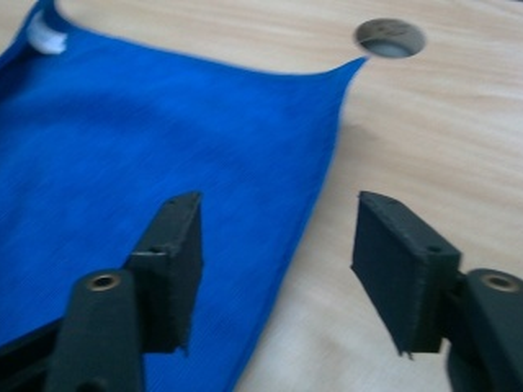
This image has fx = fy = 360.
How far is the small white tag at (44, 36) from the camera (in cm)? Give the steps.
Actual size: about 3.0 cm
Edges: (31, 23), (61, 51)
Size in pixels = sqrt((61 - 31)^2 + (51 - 23)^2) = 41 px
Distance = focal length * actual size / size in pixels = 360 * 3.0 / 41 = 26.3 cm
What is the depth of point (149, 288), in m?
0.072
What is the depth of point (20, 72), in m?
0.255
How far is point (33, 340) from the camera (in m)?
0.062
